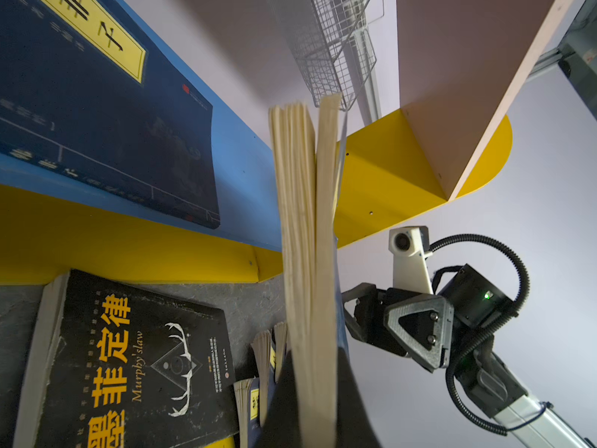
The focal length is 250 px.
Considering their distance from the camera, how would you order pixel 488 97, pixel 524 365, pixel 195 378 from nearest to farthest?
pixel 488 97 < pixel 195 378 < pixel 524 365

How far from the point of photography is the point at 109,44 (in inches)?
6.70

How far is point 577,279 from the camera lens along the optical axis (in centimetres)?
61.6

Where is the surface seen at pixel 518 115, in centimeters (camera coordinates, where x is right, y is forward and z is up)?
(66.3, 72.4, 30.7)

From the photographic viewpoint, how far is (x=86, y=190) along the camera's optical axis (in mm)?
141

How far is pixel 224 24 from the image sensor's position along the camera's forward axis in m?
0.433

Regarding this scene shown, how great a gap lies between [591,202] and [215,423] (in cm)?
97.4

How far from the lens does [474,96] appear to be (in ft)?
0.721

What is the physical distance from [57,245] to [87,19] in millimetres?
177

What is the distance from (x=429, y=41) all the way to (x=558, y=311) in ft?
2.461

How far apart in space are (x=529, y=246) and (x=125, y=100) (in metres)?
0.904

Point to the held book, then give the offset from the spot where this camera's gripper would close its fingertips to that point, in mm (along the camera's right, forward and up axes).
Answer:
[308,232], offset (-1, -19, 47)

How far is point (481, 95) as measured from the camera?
0.207 m

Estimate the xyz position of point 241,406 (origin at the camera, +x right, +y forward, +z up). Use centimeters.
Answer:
(-7.0, 32.2, -21.3)

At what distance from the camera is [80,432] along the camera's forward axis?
0.184 m

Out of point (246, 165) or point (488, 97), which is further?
point (246, 165)

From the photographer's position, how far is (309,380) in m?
0.066

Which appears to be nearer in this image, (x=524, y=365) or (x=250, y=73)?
(x=250, y=73)
